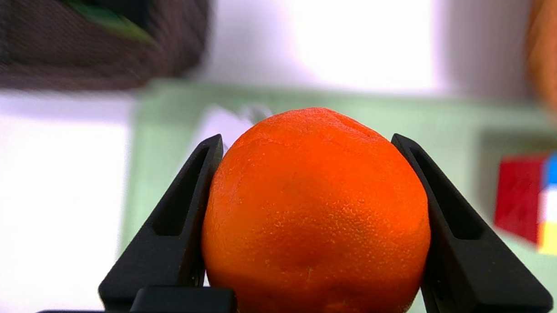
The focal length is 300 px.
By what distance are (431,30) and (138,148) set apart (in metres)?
0.300

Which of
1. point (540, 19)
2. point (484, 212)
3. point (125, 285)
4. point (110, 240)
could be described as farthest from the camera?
point (110, 240)

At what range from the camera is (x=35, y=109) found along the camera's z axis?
13.51 inches

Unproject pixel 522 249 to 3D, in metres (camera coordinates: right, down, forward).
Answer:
(0.186, 0.071, 0.223)

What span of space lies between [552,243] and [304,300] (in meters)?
0.180

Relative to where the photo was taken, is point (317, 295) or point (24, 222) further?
point (24, 222)

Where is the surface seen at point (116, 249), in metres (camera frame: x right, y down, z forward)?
(-0.164, 0.094, 0.298)

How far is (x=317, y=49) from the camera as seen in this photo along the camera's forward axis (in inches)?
10.86

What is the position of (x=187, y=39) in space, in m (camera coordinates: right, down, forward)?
(-0.074, -0.096, 0.244)

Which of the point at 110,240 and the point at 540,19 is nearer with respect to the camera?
the point at 540,19

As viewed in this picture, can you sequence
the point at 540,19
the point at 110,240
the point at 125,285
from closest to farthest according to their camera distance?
the point at 125,285 < the point at 540,19 < the point at 110,240

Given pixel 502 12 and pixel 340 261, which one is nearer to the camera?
pixel 340 261

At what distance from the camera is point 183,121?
29.7cm

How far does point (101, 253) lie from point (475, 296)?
13.19 inches

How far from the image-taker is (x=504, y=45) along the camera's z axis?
0.242m

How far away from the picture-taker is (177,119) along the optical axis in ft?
0.979

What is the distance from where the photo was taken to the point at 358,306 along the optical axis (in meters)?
0.075

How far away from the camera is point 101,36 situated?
0.320 meters

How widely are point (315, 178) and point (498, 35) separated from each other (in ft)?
0.864

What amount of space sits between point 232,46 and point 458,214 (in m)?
0.261

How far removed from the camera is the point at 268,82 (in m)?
0.282

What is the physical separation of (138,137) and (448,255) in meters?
0.300

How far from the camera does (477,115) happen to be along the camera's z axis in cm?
23.9
